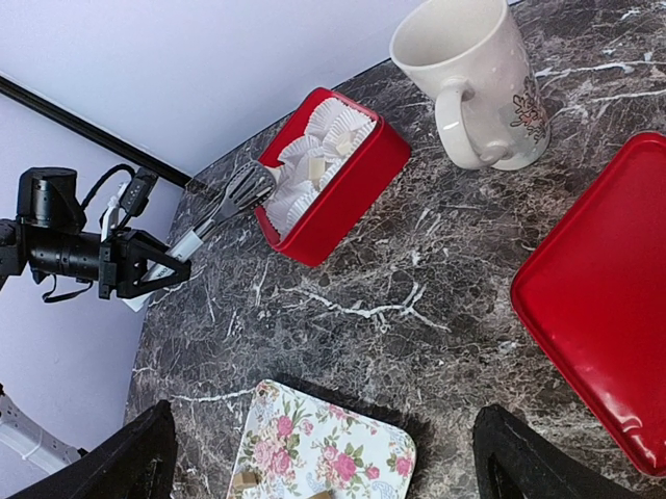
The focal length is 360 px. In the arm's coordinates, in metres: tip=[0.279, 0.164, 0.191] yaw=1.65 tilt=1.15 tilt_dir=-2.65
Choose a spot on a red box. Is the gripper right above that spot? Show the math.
Red box: pixel (373, 165)
Where the gripper would land: (499, 423)
Gap right in the image ≈ -0.065 m
Gap up in the image ≈ 0.254 m
Image right, in the arm's axes = (cos(yaw), sin(yaw)) = (cos(1.65), sin(1.65)) = (-0.079, 0.997)
Image up, in the arm's axes = (-sin(yaw), cos(yaw)) = (-0.997, -0.079)
Move = gap right * image right + gap up * image up = -0.065 * (-0.079, 0.997) + 0.254 * (-0.997, -0.079) = (-0.248, -0.085) m
Goal = tip + move = (0.279, 0.164) + (-0.248, -0.085) = (0.031, 0.079) m
Length of the move = sqrt((-0.248)^2 + (-0.085)^2) = 0.262 m
Lined up (within 0.02 m)? 0.262 >= 0.02, so no
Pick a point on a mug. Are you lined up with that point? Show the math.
Mug: pixel (456, 28)
Where the gripper would land: (499, 423)
Gap right in the image ≈ 0.078 m, ignoring height (the point only appears left of the landing spot because of the viewpoint)
Gap up in the image ≈ 0.264 m
Image right, in the arm's axes = (cos(yaw), sin(yaw)) = (cos(1.65), sin(1.65)) = (-0.079, 0.997)
Image up, in the arm's axes = (-sin(yaw), cos(yaw)) = (-0.997, -0.079)
Move = gap right * image right + gap up * image up = 0.078 * (-0.079, 0.997) + 0.264 * (-0.997, -0.079) = (-0.269, 0.057) m
Goal = tip + move = (0.279, 0.164) + (-0.269, 0.057) = (0.010, 0.221) m
Length of the move = sqrt((-0.269)^2 + 0.057^2) = 0.275 m
Lined up (within 0.02 m)? 0.275 >= 0.02, so no
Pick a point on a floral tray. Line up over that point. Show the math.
Floral tray: pixel (306, 447)
Where the gripper would land: (499, 423)
Gap right in the image ≈ -0.189 m
Gap up in the image ≈ -0.007 m
Image right, in the arm's axes = (cos(yaw), sin(yaw)) = (cos(1.65), sin(1.65)) = (-0.079, 0.997)
Image up, in the arm's axes = (-sin(yaw), cos(yaw)) = (-0.997, -0.079)
Move = gap right * image right + gap up * image up = -0.189 * (-0.079, 0.997) + (-0.007) * (-0.997, -0.079) = (0.022, -0.188) m
Goal = tip + move = (0.279, 0.164) + (0.022, -0.188) = (0.301, -0.024) m
Length of the move = sqrt(0.022^2 + (-0.188)^2) = 0.189 m
Already lined up (within 0.02 m)? 0.189 >= 0.02, so no
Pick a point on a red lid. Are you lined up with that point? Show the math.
Red lid: pixel (588, 295)
Where the gripper would land: (499, 423)
Gap right in the image ≈ 0.083 m
Gap up in the image ≈ 0.072 m
Image right, in the arm's axes = (cos(yaw), sin(yaw)) = (cos(1.65), sin(1.65)) = (-0.079, 0.997)
Image up, in the arm's axes = (-sin(yaw), cos(yaw)) = (-0.997, -0.079)
Move = gap right * image right + gap up * image up = 0.083 * (-0.079, 0.997) + 0.072 * (-0.997, -0.079) = (-0.078, 0.077) m
Goal = tip + move = (0.279, 0.164) + (-0.078, 0.077) = (0.201, 0.241) m
Length of the move = sqrt((-0.078)^2 + 0.077^2) = 0.110 m
Lined up (within 0.02 m)? 0.110 >= 0.02, so no
